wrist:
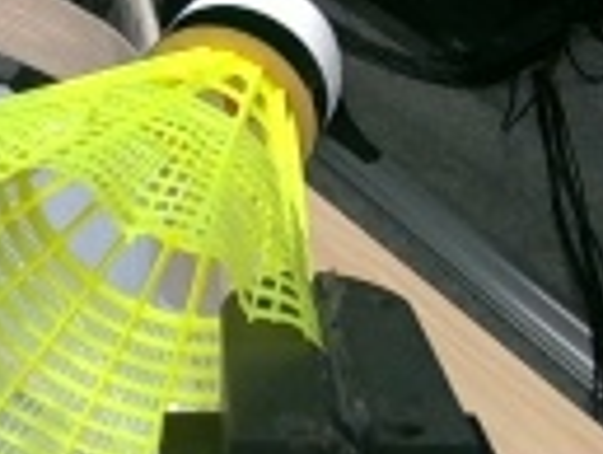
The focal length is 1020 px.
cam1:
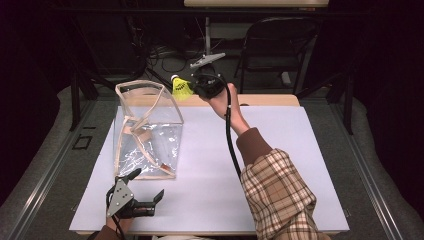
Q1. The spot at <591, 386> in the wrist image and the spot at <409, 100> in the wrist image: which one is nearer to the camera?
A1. the spot at <591, 386> in the wrist image

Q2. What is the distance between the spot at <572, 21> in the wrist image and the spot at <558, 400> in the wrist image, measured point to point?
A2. 1.43 m

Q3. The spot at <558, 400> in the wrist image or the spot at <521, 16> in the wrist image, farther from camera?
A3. the spot at <521, 16> in the wrist image

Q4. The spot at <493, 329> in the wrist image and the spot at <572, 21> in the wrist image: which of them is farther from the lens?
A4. the spot at <572, 21> in the wrist image

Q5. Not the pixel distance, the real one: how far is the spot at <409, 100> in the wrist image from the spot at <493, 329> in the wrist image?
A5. 0.47 m

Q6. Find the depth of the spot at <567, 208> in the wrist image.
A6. 1.52 m

